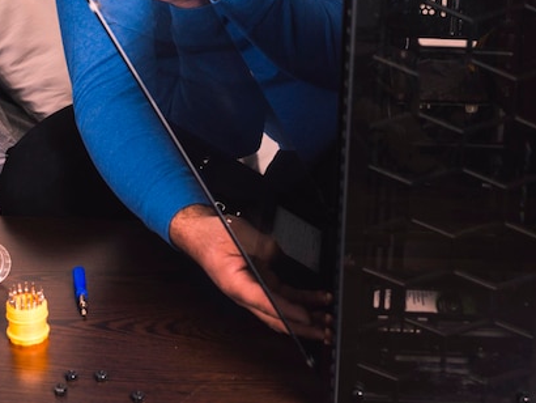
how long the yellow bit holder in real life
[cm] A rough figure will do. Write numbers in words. Seven centimetres.
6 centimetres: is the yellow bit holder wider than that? No.
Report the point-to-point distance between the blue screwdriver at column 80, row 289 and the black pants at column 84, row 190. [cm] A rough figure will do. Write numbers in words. Fifty-nine centimetres.
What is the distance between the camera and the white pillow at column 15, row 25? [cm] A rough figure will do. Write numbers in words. Two hundred eighty-six centimetres.
